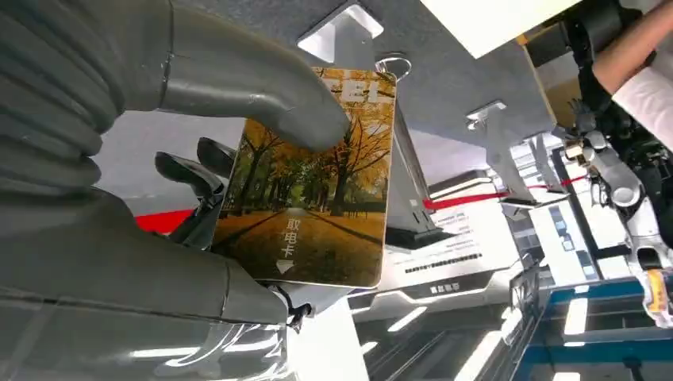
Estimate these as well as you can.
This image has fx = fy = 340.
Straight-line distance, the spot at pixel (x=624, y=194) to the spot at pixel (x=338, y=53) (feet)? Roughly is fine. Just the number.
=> 4
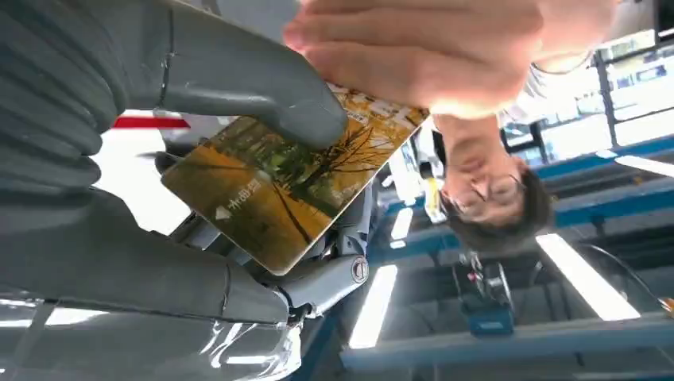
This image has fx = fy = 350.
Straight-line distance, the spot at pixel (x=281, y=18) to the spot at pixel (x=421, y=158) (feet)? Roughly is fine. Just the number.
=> 6
